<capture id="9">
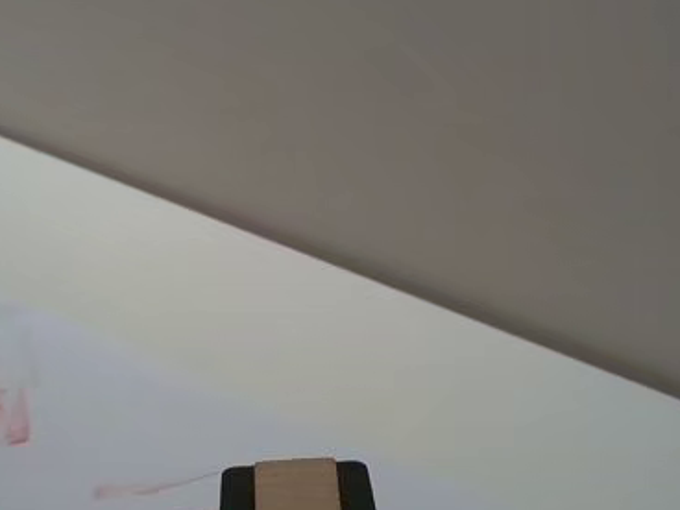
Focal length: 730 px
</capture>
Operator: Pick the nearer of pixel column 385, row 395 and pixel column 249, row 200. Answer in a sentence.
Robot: That's pixel column 385, row 395.
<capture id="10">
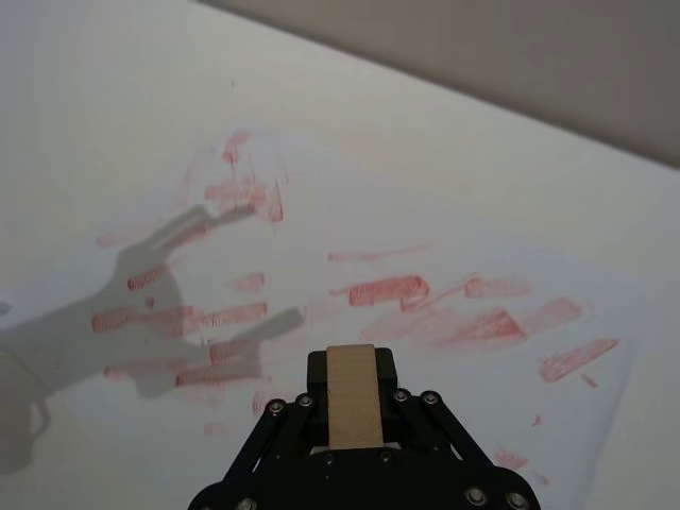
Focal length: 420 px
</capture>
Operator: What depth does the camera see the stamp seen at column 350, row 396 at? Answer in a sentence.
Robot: It's about 144 mm away.
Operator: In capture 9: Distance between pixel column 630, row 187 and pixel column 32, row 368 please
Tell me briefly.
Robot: Somewhere around 271 mm.
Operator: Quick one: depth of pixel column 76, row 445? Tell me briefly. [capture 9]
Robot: Roughly 295 mm.
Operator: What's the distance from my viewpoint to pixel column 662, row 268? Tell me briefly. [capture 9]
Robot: Roughly 316 mm.
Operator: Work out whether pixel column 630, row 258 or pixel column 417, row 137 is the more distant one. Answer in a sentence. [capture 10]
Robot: Pixel column 417, row 137 is further.
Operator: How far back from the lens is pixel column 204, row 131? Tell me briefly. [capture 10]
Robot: 309 mm, roughly.
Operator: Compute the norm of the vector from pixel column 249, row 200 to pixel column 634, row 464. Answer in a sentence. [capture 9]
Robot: It comes to 234 mm.
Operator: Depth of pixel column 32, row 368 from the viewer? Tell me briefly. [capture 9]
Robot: About 323 mm from the camera.
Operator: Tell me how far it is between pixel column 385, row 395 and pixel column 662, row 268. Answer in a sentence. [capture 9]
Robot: It comes to 128 mm.
